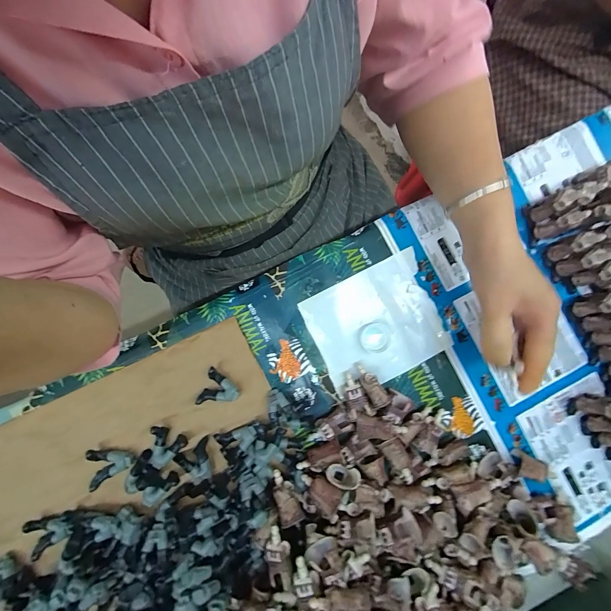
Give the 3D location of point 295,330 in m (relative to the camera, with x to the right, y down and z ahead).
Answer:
(-0.011, 0.028, 0.331)

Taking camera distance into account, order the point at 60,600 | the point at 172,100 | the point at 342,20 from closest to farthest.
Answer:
the point at 172,100, the point at 342,20, the point at 60,600

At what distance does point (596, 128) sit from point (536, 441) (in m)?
0.379

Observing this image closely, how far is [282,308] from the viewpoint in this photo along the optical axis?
0.331m

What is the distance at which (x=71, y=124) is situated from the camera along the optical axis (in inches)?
6.27

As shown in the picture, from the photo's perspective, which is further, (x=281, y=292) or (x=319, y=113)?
(x=281, y=292)

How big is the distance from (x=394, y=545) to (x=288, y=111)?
1.201ft

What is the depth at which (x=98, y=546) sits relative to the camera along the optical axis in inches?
11.80

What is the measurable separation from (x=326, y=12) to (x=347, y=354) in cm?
27.8

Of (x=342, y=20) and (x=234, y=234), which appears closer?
(x=342, y=20)

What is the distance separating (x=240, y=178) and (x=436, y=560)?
39.6cm

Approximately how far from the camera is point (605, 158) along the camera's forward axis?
35.8cm

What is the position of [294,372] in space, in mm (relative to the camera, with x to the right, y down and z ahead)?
(-12, 73, 330)

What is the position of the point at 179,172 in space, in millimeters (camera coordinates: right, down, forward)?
(-84, -89, 201)

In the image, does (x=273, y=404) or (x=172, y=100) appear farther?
(x=273, y=404)

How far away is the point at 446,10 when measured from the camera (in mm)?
240

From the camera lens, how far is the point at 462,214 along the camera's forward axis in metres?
0.287

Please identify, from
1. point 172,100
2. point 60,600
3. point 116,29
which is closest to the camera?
point 116,29

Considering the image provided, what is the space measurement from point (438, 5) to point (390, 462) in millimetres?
403

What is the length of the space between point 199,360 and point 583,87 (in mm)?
726

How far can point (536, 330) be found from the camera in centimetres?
26.2

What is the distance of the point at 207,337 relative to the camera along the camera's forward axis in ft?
1.067

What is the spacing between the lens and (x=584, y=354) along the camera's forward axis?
1.118ft
